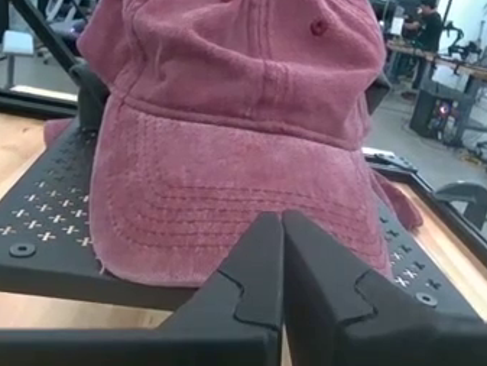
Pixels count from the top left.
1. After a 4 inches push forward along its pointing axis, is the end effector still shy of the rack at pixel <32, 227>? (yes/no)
No
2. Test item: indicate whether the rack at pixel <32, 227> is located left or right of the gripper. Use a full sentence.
To line up with the rack at pixel <32, 227>, the gripper must shift left.
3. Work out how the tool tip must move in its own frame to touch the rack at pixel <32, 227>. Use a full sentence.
Move 3.8 inches to the left, 1.7 inches down and 3.0 inches forward.
